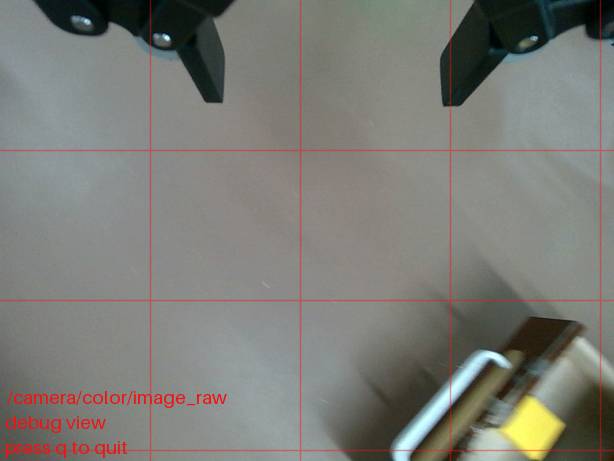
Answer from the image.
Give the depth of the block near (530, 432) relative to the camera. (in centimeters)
39.7 centimetres, roughly.
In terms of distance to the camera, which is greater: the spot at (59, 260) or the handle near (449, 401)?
The spot at (59, 260) is further.
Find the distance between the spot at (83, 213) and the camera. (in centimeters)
I'd say 54.4 centimetres.
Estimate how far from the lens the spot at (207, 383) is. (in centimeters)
Roughly 53.1 centimetres.
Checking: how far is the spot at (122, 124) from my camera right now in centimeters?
Roughly 56.6 centimetres.
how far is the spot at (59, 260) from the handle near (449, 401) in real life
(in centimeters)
I'd say 55.7 centimetres.
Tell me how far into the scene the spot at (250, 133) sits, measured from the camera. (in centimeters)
About 58.4 centimetres from the camera.
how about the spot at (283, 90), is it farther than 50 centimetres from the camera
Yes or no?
Yes.
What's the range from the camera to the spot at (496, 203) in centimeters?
Somewhere near 61.0 centimetres.
